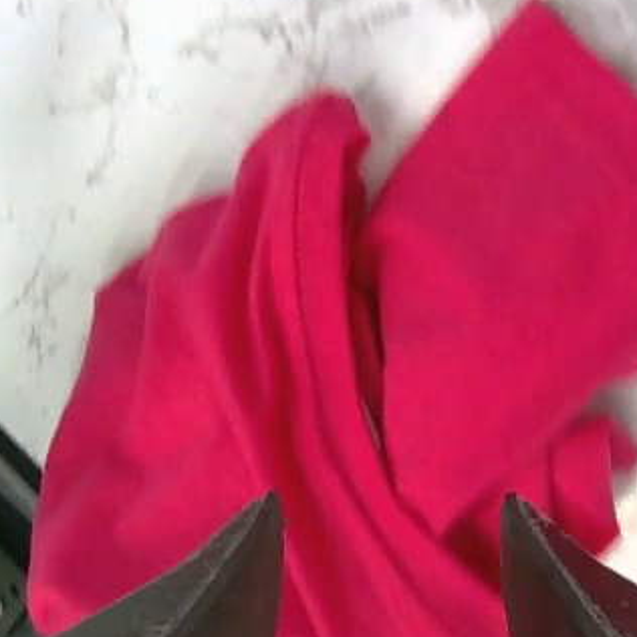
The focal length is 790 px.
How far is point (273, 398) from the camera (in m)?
0.264
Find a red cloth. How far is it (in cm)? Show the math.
Location: (297, 329)
Edge pixels: (151, 248), (612, 475)
Span in pixels = √((612 − 151)² + (475 − 248)²) = 514 px
Physical span ≈ 17.7 cm
Depth = focal length × physical span ÷ span in pixels = 790 × 17.7 ÷ 514 = 27.2 cm
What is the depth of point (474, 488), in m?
0.240
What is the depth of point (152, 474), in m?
0.295
